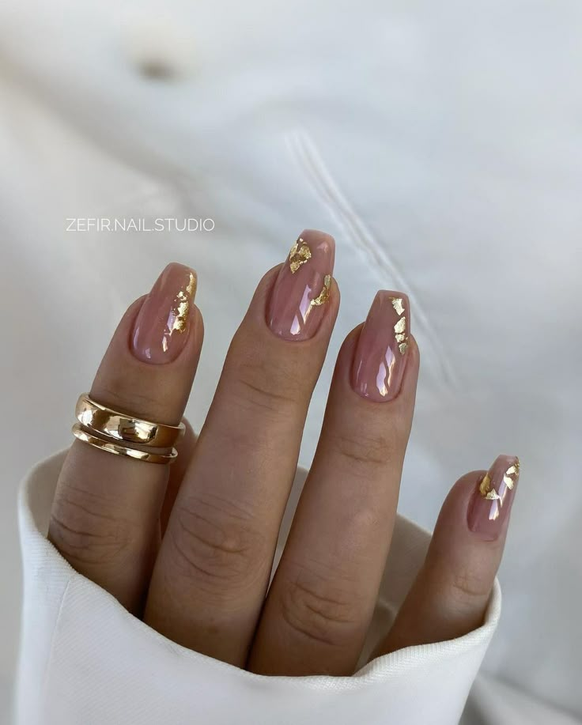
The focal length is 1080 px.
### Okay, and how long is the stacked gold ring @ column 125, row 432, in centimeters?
2cm

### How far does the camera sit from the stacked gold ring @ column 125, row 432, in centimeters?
20cm

